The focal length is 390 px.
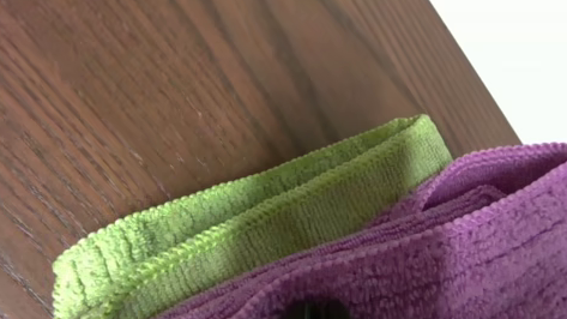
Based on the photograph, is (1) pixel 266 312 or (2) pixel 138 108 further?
(2) pixel 138 108

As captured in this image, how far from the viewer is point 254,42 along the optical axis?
0.189 m

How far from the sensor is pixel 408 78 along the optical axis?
230 mm

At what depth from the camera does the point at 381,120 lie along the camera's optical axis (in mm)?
213

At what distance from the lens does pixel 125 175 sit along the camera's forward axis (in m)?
0.150

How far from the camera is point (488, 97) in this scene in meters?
0.262

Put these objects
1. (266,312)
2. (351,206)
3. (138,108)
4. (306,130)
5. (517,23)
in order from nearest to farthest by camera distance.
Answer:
(266,312) → (351,206) → (138,108) → (306,130) → (517,23)

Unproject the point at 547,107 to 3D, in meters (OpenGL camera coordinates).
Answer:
(0.184, 0.037, -0.259)

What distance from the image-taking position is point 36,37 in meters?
0.149

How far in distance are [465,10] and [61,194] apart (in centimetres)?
25.8

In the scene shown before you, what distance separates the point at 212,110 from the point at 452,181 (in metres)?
0.102

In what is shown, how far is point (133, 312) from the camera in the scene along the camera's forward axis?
0.104m

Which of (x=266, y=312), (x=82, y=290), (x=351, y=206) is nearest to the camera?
(x=266, y=312)

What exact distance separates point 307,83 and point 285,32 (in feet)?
0.089

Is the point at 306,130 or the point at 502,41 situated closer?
the point at 306,130

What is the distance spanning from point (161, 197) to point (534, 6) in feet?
0.813

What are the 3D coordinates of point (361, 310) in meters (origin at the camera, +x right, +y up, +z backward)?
(0.017, -0.033, -0.084)

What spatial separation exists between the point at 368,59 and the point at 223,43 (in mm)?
84

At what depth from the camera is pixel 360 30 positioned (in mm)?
222

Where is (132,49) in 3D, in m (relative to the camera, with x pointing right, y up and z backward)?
(-0.060, 0.044, -0.163)

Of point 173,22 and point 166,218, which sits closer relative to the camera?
point 166,218

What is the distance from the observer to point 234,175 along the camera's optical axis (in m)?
0.168

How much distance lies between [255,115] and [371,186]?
68mm
